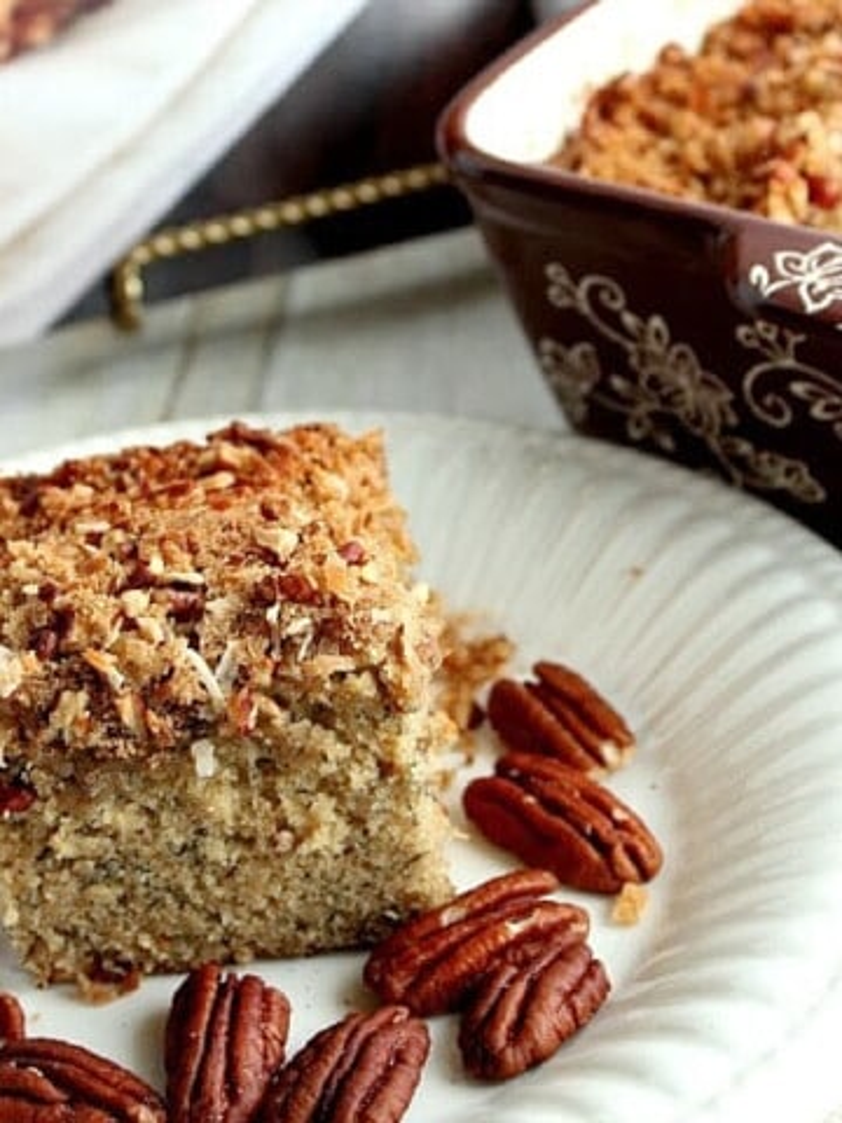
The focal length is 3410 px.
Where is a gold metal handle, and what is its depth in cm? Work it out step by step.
Pixel: (253, 228)
Opposite edges: (111, 281), (440, 164)
Size in pixels = √((440 − 111)² + (281 − 164)²) = 349 px
Actual size ≈ 7.1 cm
Depth = focal length × actual size ÷ size in pixels = 3410 × 7.1 ÷ 349 = 69.4 cm
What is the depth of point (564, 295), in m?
0.58
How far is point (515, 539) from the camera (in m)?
0.60
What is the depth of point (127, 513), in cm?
53.0
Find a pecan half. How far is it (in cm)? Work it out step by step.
Pixel: (468, 941)
Opposite edges: (370, 986), (576, 906)
Size in pixels = √((576 − 370)² + (986 − 906)²) = 221 px
Actual size ≈ 3.3 cm
Depth = focal length × actual size ÷ size in pixels = 3410 × 3.3 ÷ 221 = 50.9 cm
